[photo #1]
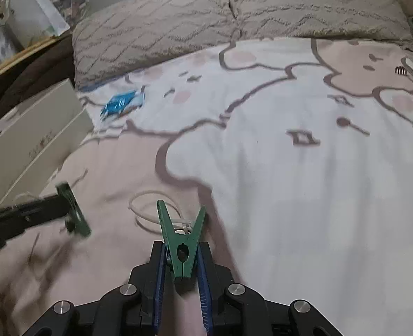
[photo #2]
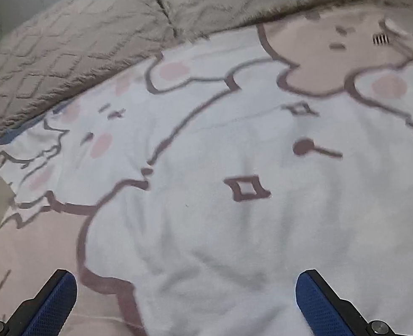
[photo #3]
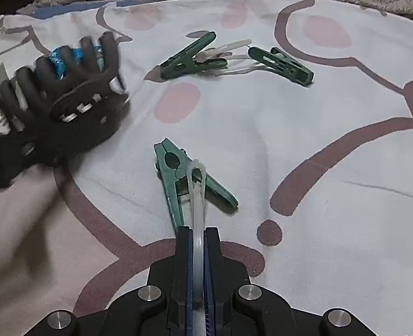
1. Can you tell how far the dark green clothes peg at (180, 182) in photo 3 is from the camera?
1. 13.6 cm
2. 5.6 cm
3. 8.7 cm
1.
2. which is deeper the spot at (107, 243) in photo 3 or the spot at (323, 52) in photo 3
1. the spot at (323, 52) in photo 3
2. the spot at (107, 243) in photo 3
1.
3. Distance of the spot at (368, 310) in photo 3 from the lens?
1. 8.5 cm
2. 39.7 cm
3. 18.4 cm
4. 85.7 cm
1.
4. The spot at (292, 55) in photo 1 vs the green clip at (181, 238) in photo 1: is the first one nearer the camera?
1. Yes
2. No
2.
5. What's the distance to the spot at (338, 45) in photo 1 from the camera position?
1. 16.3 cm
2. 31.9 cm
2.
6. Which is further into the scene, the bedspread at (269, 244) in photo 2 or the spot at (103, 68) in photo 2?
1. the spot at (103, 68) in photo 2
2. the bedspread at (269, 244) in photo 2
1.
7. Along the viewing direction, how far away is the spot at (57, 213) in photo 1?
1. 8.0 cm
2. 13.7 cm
2.
